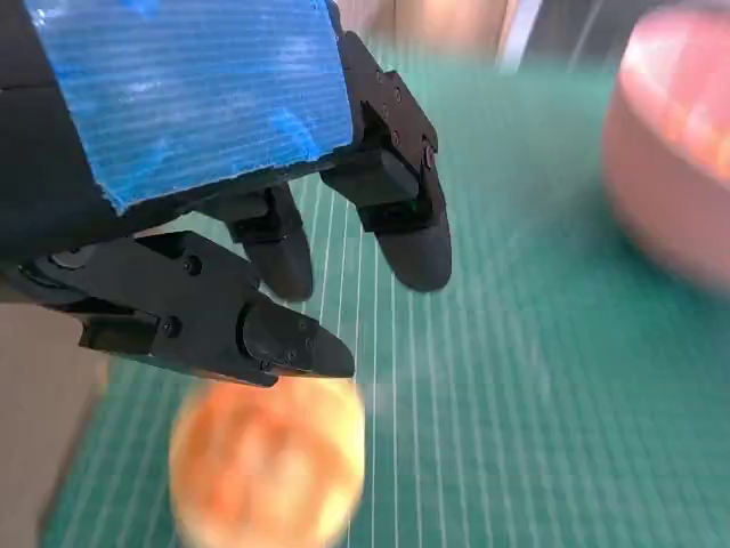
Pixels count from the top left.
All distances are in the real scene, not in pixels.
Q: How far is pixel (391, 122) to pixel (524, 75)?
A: 14.0 in
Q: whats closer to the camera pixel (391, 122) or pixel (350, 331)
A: Pixel (391, 122)
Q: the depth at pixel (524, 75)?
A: 15.9 in
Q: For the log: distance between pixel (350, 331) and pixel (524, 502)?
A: 4.1 in
